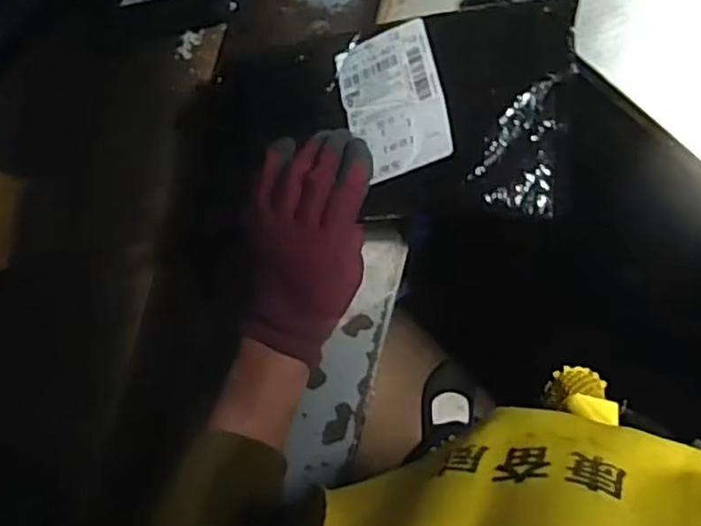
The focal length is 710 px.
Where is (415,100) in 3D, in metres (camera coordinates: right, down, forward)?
(0.046, -0.115, 0.496)

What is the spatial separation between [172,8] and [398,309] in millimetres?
791

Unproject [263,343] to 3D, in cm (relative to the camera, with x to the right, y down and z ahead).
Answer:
(-5.9, 5.5, 49.9)

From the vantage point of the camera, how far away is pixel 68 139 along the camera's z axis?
68.6cm

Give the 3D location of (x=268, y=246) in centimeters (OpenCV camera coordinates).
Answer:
(-5.6, -1.2, 49.5)

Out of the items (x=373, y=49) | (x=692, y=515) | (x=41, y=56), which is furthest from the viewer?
(x=41, y=56)

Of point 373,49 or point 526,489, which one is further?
point 373,49

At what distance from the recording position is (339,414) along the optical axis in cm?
53.8

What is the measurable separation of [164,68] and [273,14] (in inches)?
4.92

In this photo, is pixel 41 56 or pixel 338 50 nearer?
pixel 338 50

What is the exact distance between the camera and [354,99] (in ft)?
1.726

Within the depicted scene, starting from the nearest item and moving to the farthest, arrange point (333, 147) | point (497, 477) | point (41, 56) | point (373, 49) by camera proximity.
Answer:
point (497, 477) → point (333, 147) → point (373, 49) → point (41, 56)

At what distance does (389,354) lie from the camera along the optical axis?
1372 mm

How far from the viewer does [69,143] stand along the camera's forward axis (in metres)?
0.686

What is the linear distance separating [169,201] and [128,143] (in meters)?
0.068

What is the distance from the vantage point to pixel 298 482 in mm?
538

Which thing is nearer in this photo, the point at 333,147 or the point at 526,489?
the point at 526,489

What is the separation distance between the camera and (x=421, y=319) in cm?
133.1

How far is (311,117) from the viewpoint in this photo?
54.4cm

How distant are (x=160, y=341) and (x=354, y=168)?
275 millimetres

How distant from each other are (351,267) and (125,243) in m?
0.282

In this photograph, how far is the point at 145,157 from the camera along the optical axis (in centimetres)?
69.1

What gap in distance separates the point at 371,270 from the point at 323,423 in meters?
0.120
